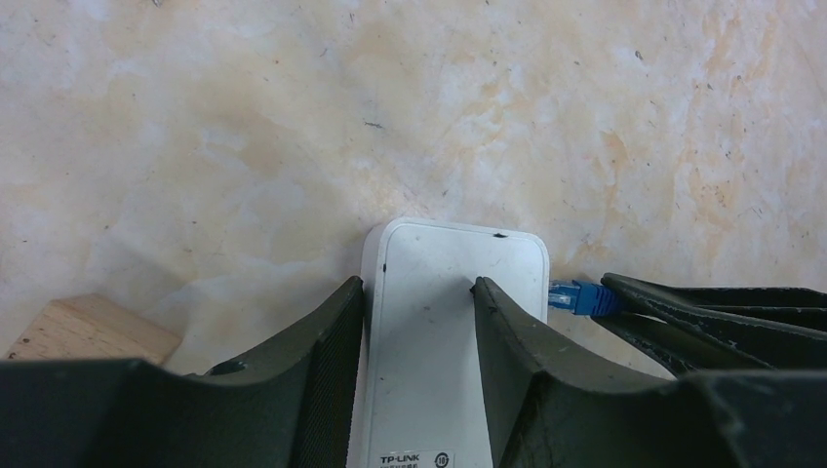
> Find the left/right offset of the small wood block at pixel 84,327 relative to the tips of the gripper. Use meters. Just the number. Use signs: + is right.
-0.082
